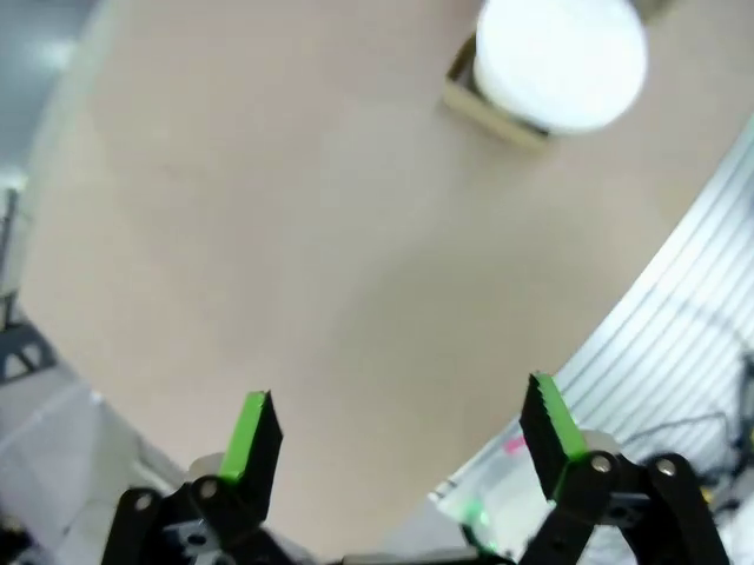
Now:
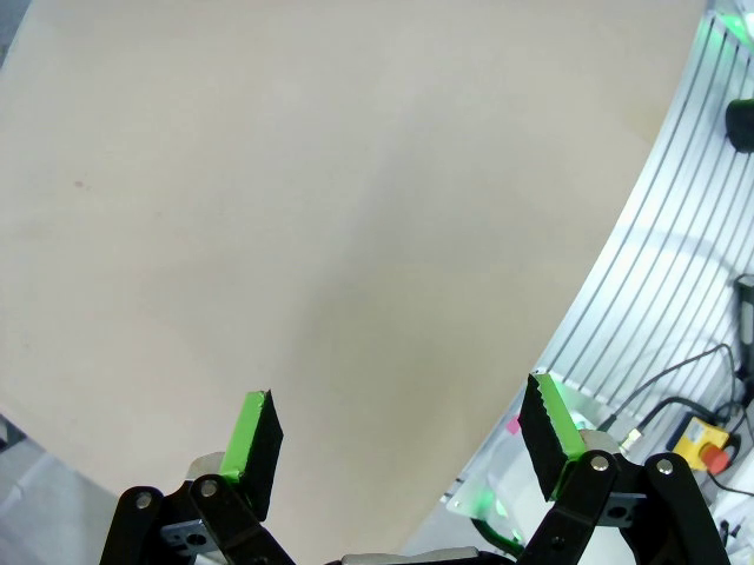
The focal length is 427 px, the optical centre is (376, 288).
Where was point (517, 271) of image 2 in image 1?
[533, 314]
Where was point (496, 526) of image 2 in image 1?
[479, 534]
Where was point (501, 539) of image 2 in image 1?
[482, 547]
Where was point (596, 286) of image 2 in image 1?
[611, 336]
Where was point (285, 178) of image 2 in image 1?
[351, 201]
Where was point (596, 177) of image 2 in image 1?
[619, 244]
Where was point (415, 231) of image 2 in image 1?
[452, 265]
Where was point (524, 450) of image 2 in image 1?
[518, 464]
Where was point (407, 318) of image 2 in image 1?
[432, 336]
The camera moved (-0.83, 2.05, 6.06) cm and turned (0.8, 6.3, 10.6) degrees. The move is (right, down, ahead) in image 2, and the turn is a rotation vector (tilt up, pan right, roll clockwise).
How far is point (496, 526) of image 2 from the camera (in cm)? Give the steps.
In image 1: (479, 534)
Lens distortion: too large to triangulate
Depth ≈ 53.3 cm
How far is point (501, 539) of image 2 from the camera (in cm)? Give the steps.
In image 1: (482, 547)
Lens distortion: too large to triangulate
Depth ≈ 51.1 cm
